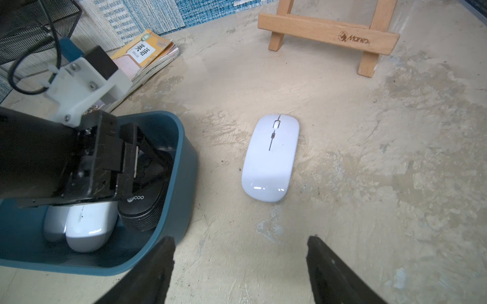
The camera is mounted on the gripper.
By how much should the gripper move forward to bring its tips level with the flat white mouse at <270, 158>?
11.3cm
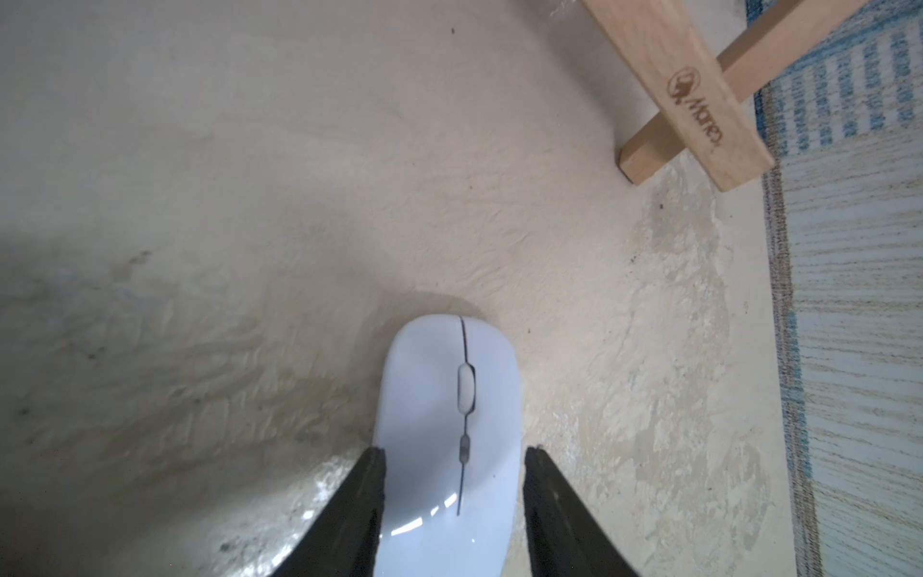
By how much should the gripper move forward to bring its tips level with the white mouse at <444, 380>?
2.5cm
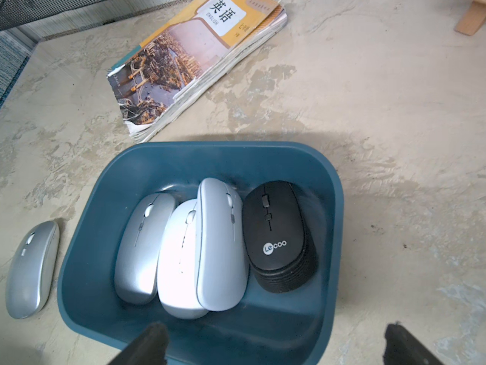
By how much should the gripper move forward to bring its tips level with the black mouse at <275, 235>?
11.9cm
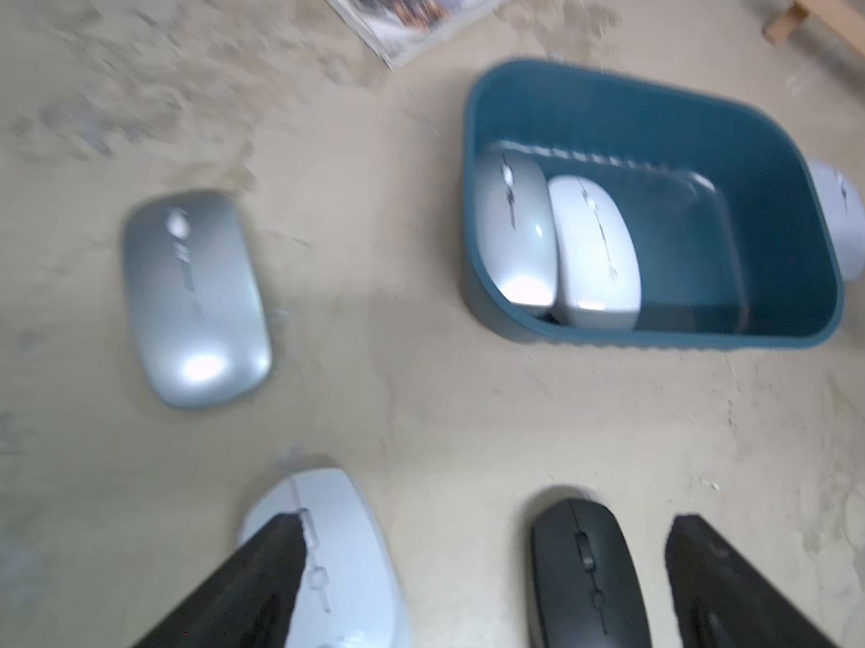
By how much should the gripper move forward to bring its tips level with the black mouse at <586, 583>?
6.6cm
